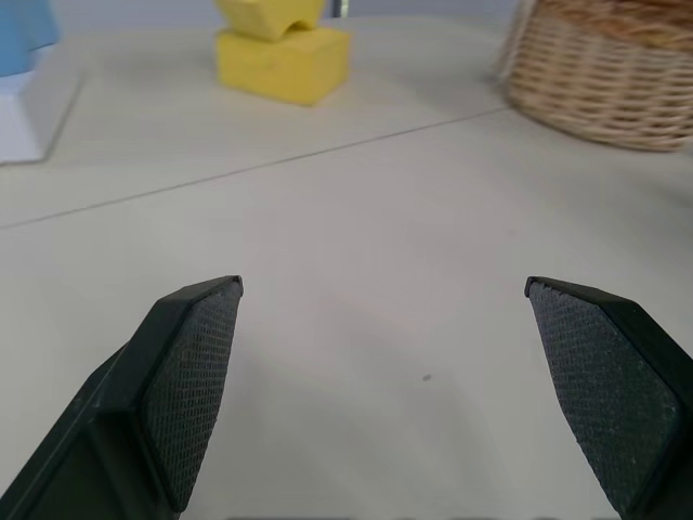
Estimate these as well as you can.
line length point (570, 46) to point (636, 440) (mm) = 405
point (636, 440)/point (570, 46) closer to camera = point (636, 440)
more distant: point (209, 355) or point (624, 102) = point (624, 102)
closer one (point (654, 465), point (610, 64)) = point (654, 465)
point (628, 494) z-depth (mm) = 67
